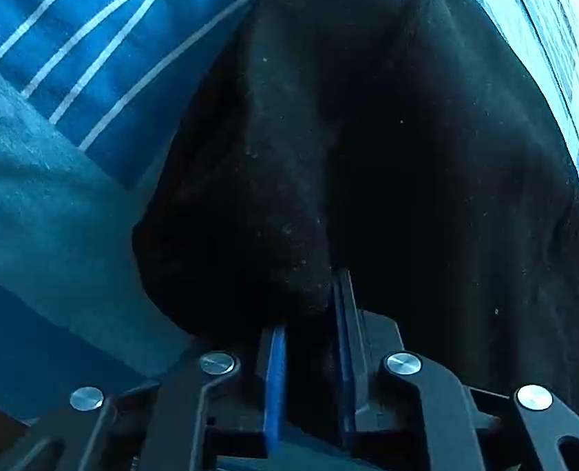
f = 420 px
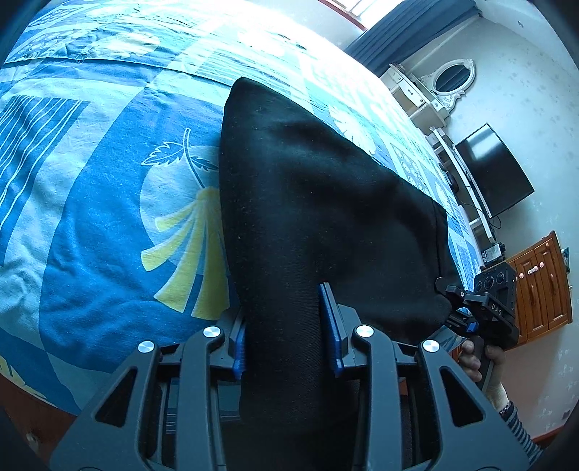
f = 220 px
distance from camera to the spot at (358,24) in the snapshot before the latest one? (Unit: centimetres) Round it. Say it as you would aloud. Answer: eleven centimetres
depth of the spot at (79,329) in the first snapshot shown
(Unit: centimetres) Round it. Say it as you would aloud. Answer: ten centimetres
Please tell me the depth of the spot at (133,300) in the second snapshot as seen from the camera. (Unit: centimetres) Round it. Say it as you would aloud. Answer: nine centimetres
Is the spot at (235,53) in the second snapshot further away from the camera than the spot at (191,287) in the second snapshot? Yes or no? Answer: yes
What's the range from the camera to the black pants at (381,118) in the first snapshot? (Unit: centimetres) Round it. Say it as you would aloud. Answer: thirteen centimetres
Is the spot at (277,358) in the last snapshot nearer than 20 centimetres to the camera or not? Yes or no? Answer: yes
